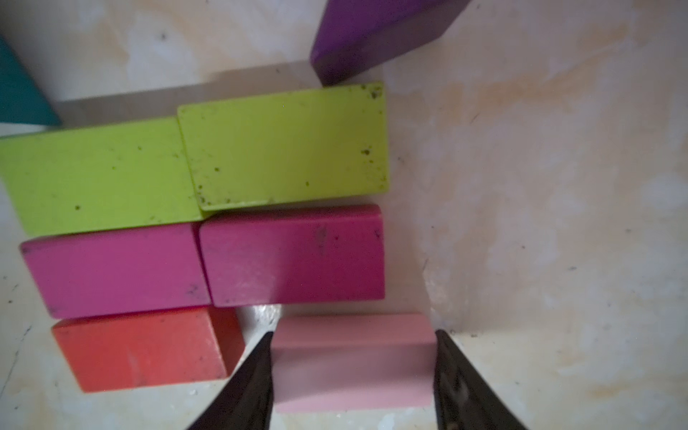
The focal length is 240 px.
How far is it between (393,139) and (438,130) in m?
0.01

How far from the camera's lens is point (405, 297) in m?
0.10

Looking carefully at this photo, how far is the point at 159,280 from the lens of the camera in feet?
0.27

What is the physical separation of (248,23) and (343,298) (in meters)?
0.09

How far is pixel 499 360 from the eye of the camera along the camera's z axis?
0.346 ft

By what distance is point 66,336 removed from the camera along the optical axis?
89 mm

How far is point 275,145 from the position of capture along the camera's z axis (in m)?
0.07

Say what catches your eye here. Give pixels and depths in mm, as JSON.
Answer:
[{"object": "pale pink wooden block", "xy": [353, 364], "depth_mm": 85}]

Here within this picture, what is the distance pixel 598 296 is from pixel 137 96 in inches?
7.37

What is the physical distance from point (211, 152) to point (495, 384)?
145mm

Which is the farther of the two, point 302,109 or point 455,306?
point 455,306

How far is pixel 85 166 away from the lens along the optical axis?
7.4cm

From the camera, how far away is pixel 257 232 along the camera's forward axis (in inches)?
3.08

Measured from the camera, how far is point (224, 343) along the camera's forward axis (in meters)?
0.09

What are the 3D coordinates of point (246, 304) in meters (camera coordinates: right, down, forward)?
(-0.035, 0.030, 0.084)

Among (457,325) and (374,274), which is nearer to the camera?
(374,274)

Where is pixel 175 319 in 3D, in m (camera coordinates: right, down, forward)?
(-0.061, 0.036, 0.087)
